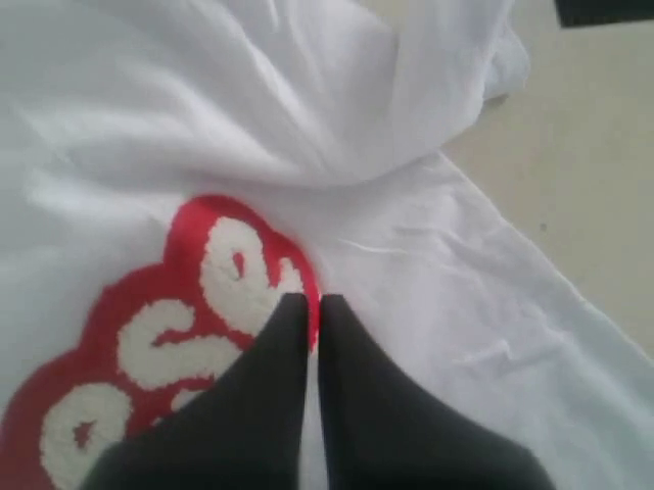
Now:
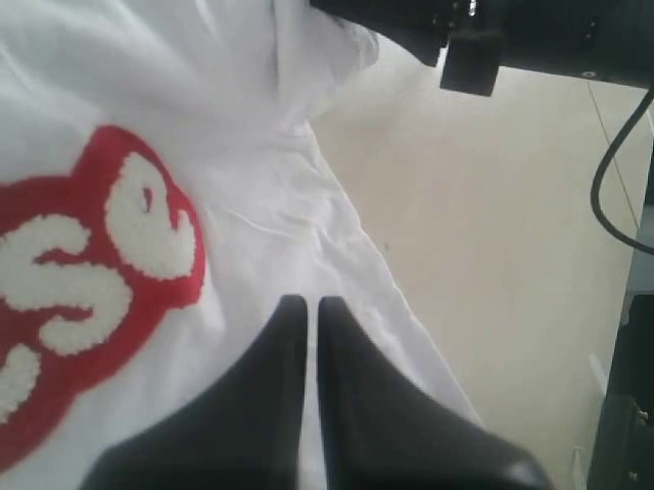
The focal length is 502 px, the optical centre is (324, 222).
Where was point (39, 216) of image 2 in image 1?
[146, 305]
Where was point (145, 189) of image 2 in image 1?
[235, 255]
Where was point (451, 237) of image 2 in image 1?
[634, 193]
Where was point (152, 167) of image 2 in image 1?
[244, 226]
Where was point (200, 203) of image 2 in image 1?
[304, 242]
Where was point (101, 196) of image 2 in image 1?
[195, 273]
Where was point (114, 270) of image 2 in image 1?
[224, 337]
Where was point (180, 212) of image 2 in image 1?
[281, 261]
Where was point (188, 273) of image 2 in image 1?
hidden
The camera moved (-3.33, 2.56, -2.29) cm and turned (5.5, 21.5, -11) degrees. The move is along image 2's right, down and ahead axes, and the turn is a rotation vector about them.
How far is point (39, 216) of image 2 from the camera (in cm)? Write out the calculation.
In image 1: (146, 305)
Lens distortion: small
Without the rotation = (146, 305) rotated by (-5.5, -21.5, 11) degrees = (-143, 317)
Parallax in x = -143 - 39 = -182 px
Pixels from centre = -143 - 324 = -467 px
Depth = (focal length * move right - pixels from centre * move ahead) / parallax = (502 * (-3.33) - (-467) * (-2.29)) / (-182) = (-1671.66 - 1069.43) / (-182) = -2741.09 / (-182) = 15.1 cm
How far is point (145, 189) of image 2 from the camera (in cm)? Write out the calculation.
In image 1: (235, 255)
Lens distortion: small
Without the rotation = (235, 255) rotated by (-5.5, -21.5, 11) degrees = (4, 272)
Parallax in x = 4 - 145 = -141 px
Pixels from centre = 4 - 324 = -320 px
Depth = (focal length * move right - pixels from centre * move ahead) / parallax = (502 * (-3.33) - (-320) * (-2.29)) / (-141) = (-1671.66 - 732.8) / (-141) = -2404.46 / (-141) = 17.1 cm
